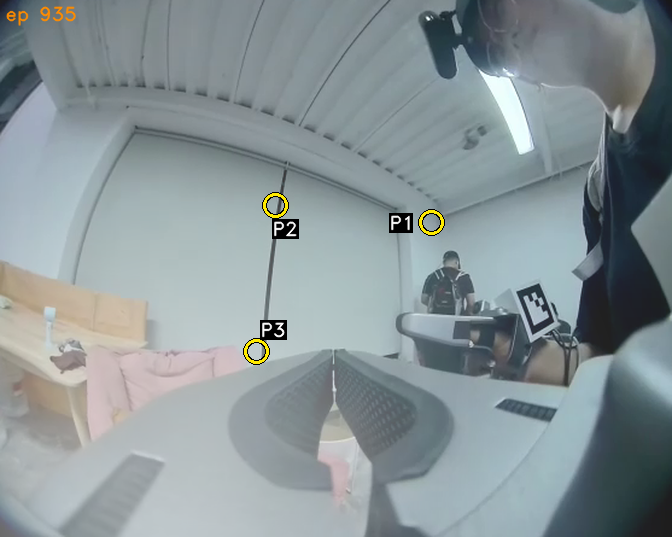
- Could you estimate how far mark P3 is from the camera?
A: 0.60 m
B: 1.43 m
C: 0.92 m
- B
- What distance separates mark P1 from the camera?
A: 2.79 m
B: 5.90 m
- A
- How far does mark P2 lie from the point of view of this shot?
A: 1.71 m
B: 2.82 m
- A
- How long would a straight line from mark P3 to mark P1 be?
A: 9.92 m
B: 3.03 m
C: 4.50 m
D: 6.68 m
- B
